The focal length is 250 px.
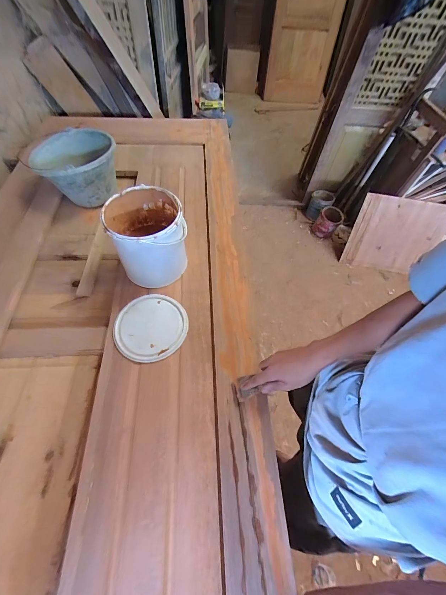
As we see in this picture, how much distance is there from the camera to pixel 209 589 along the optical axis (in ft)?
1.276

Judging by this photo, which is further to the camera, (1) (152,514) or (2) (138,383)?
(2) (138,383)

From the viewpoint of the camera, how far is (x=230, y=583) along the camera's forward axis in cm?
38.6

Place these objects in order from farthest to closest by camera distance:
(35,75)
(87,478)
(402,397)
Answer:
1. (35,75)
2. (87,478)
3. (402,397)

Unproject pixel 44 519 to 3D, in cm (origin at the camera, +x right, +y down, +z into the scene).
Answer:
(-32.5, 40.5, 44.6)

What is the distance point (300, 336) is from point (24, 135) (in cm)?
188.2

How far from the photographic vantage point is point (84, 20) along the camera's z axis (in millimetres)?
1152

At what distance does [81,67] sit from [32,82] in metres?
0.265

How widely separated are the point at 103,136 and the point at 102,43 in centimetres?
83.9

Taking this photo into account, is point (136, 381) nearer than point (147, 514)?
No

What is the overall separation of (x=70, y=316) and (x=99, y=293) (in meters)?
0.093

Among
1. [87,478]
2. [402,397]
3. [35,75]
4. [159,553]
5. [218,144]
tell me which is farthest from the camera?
[35,75]

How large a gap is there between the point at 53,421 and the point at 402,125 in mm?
2490

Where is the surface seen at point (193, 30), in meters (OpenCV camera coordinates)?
(-0.205, -1.863, 1.743)

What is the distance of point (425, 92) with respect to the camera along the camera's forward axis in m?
1.616

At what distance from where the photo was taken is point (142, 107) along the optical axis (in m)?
1.452

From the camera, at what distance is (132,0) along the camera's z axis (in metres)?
1.298

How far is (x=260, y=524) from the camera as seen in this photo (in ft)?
1.386

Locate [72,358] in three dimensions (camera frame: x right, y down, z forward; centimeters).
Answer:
(-36.9, 14.9, 60.2)

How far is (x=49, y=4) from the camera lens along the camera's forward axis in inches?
45.01

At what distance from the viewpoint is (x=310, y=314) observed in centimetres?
172.1

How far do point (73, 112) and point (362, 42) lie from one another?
71.65 inches

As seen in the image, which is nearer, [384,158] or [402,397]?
[402,397]
